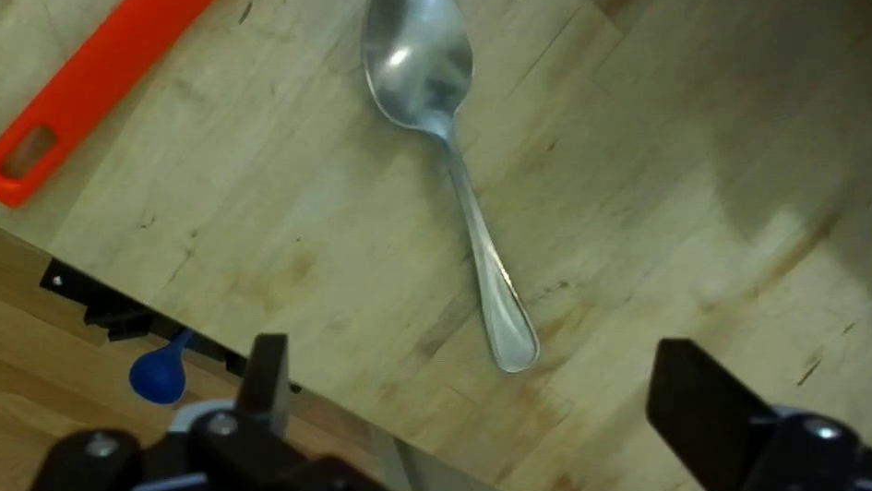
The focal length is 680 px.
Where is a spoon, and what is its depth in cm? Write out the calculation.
Pixel: (155, 372)
Opposite edges: (136, 360), (183, 368)
Apparent size = sqrt((183 - 136)^2 + (368 - 360)^2) = 48 px
Actual size ≈ 6.8 cm
Distance = focal length * actual size / apparent size = 680 * 6.8 / 48 = 96.3 cm
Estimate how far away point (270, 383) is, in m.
0.131
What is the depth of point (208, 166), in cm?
26.6
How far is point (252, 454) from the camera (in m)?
0.107
